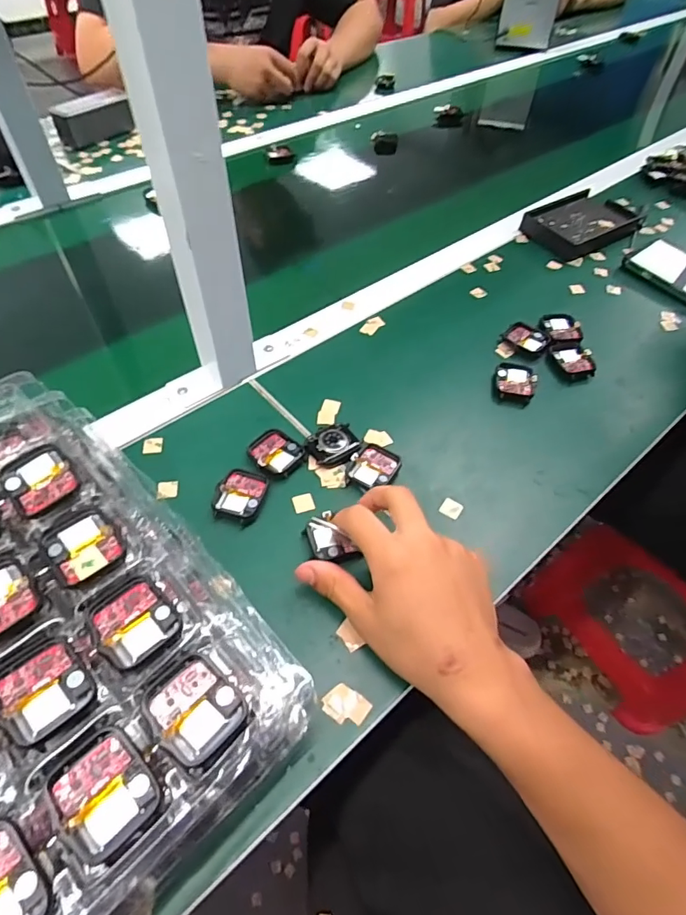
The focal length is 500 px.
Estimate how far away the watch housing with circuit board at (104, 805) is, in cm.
21.4
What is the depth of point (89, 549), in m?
0.277
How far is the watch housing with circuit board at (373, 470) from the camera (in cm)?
42.0
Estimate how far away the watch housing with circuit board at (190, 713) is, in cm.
23.6
